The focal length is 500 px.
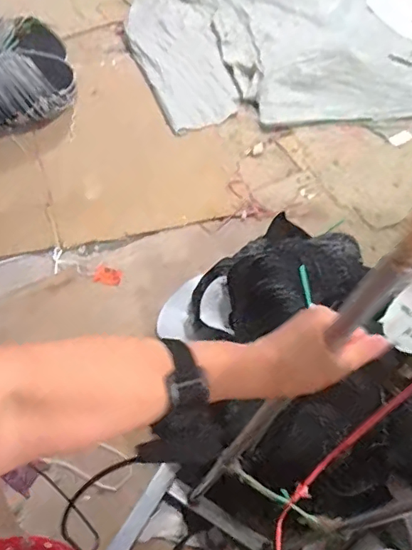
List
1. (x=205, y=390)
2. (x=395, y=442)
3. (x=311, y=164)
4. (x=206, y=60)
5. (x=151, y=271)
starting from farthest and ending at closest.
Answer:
(x=206, y=60) → (x=311, y=164) → (x=151, y=271) → (x=395, y=442) → (x=205, y=390)

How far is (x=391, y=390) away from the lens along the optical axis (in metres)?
0.914

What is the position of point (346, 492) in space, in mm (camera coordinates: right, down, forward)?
(253, 401, 912)

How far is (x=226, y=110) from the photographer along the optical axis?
1.689 meters

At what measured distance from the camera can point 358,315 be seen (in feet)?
1.284

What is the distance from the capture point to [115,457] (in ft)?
3.346

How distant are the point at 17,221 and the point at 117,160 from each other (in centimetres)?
35.8

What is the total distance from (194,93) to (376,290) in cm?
146.8

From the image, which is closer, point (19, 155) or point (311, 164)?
point (19, 155)

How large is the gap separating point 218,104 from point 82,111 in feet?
1.423

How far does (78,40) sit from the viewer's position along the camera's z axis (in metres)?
1.736

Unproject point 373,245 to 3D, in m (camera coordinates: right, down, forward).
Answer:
(0.441, -0.067, 1.461)

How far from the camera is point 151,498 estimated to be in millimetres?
975

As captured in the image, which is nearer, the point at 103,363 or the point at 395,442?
the point at 103,363

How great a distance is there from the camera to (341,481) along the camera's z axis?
0.920 metres

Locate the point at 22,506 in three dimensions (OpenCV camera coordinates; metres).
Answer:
(-0.385, 0.488, 0.948)

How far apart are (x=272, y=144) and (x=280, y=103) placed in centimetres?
15.9

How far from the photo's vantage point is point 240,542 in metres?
0.968

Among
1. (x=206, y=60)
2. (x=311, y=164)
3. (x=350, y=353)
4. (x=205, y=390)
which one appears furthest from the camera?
(x=206, y=60)

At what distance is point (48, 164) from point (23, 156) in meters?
0.076

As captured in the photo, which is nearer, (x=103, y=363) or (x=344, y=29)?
(x=103, y=363)

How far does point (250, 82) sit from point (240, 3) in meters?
0.418

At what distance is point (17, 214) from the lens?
1.345 metres
